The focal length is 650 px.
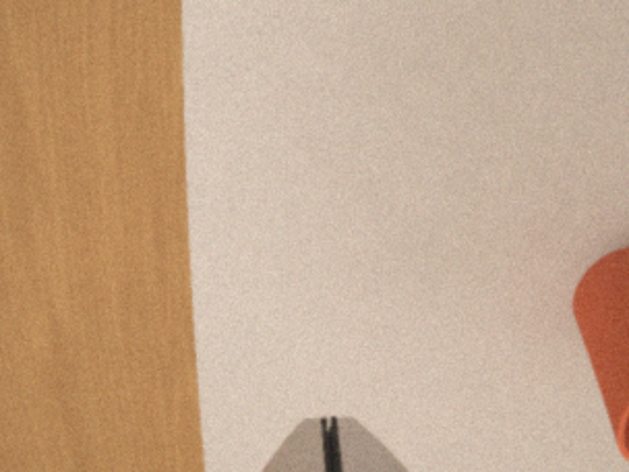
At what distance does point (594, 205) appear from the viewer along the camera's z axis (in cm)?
29.1

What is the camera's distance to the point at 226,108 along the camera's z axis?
25.9 centimetres

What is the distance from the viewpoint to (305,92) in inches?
10.12

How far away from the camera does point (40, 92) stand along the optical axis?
251 mm

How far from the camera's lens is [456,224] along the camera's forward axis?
292 mm

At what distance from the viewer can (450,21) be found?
245 millimetres

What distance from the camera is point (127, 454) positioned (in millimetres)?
362

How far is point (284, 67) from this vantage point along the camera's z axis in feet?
0.82

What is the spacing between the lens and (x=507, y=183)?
0.926 ft
